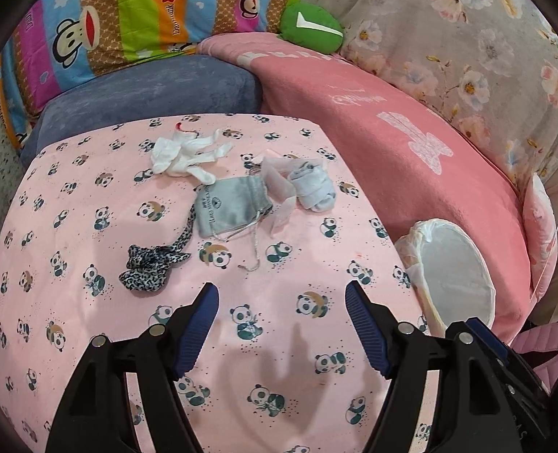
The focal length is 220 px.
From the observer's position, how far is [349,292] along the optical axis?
0.372ft

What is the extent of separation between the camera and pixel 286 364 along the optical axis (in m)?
0.18

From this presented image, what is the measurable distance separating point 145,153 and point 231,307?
0.27m

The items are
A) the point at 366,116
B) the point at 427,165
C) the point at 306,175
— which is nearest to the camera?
the point at 306,175

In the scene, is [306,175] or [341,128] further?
[341,128]

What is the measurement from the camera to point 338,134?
48.8cm

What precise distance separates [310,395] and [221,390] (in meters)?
0.08

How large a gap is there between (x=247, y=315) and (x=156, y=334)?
0.461 feet

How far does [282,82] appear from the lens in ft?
1.76

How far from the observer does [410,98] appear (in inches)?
29.78

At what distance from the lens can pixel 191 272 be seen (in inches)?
8.42

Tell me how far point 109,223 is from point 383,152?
504 millimetres

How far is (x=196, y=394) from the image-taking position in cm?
14.8

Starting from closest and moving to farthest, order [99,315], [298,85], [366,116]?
[99,315], [366,116], [298,85]

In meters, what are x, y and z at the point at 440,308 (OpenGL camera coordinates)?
(0.377, -0.191, -0.395)

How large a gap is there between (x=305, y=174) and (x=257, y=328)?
0.589 feet

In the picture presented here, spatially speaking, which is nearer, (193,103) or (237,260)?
(237,260)

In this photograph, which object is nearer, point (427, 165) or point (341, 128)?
point (427, 165)

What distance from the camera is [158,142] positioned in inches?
10.23

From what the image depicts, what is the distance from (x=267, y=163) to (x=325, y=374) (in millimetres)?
254

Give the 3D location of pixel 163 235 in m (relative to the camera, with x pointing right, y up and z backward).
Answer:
(-0.130, -0.010, -0.229)

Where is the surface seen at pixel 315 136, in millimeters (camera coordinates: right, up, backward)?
(72, 180, -415)

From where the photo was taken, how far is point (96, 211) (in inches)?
8.65
